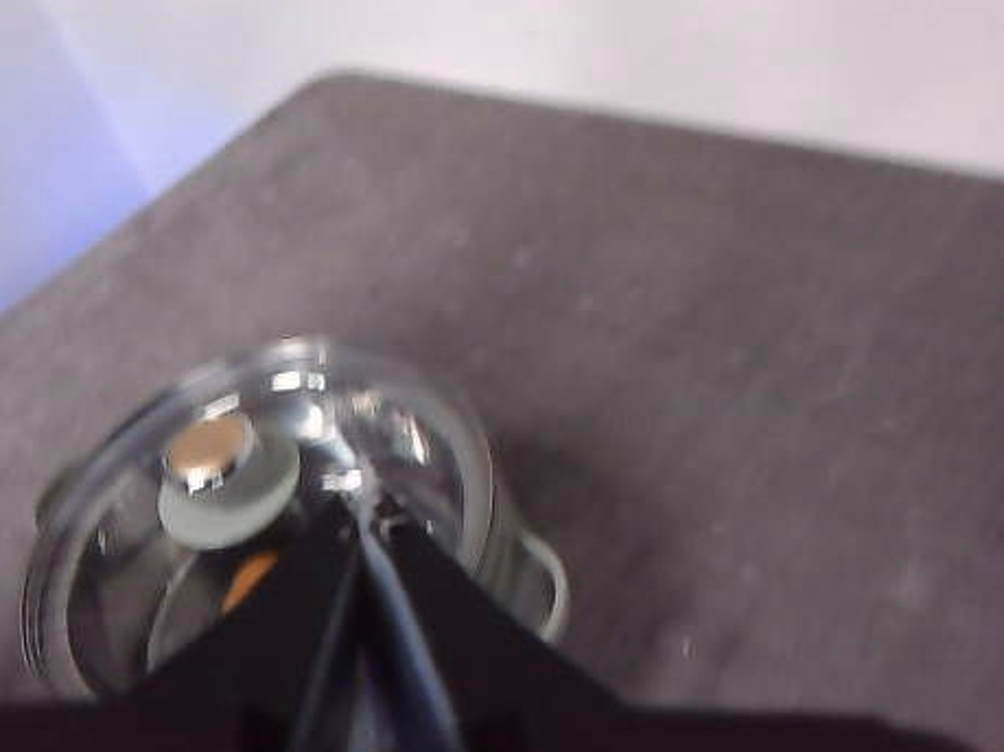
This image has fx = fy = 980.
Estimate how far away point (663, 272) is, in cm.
70.5
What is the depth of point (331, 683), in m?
0.098
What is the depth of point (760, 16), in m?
0.728
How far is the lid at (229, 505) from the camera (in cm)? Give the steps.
Physical span ~ 23.2 cm
Endpoints: (29, 573), (474, 423)
Apparent span = sqrt((474 - 29)**2 + (573 - 423)**2) = 470 px
Distance = focal length * physical span / apparent span = 980 * 23.2 / 470 = 48.4 cm
